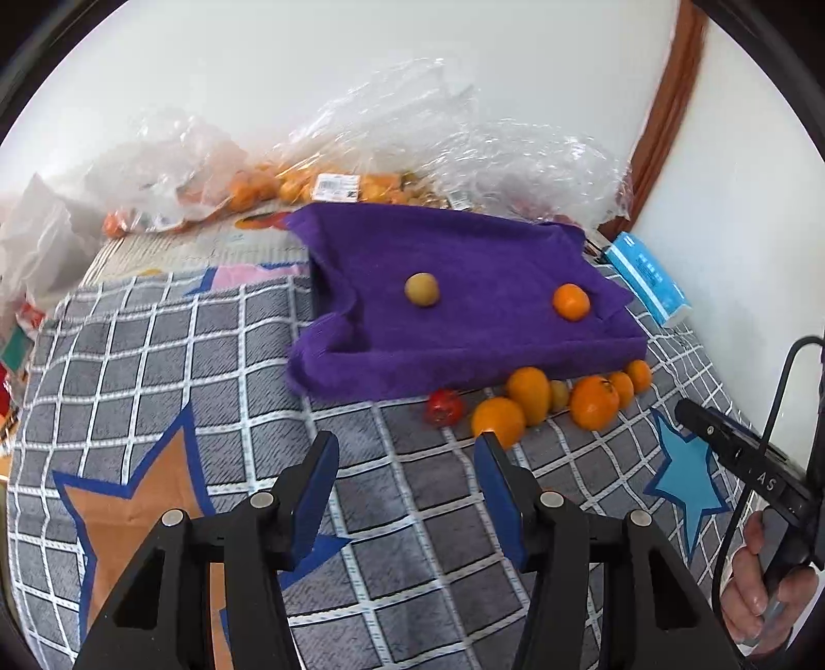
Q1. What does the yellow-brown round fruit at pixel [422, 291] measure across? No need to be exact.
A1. 28 mm

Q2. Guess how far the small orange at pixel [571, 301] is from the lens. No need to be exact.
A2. 285 mm

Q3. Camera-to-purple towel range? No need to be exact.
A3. 269 mm

